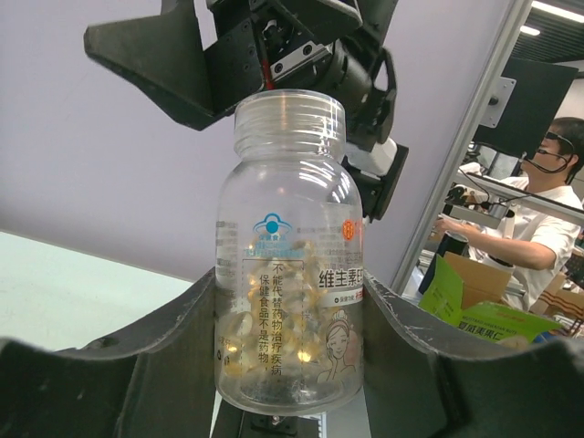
estimated depth of pixel [524, 65] = 78.8 centimetres
estimated depth of pixel [285, 80] = 20.9 centimetres
estimated depth of pixel [446, 64] = 70.2 centimetres
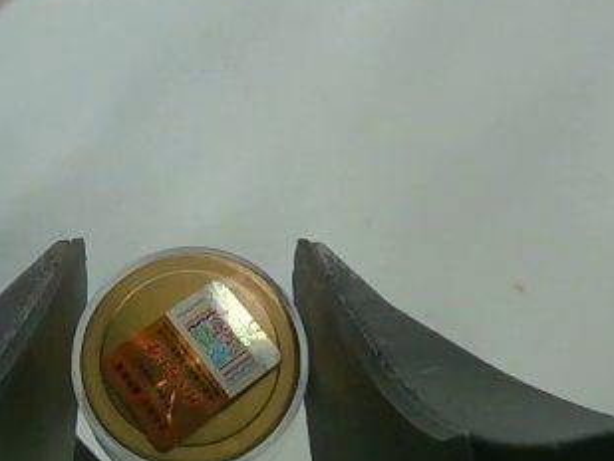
estimated depth of pixel [62, 207] = 61.6 centimetres
estimated depth of pixel [346, 124] = 57.2 centimetres
estimated depth of pixel [308, 227] = 54.6 centimetres
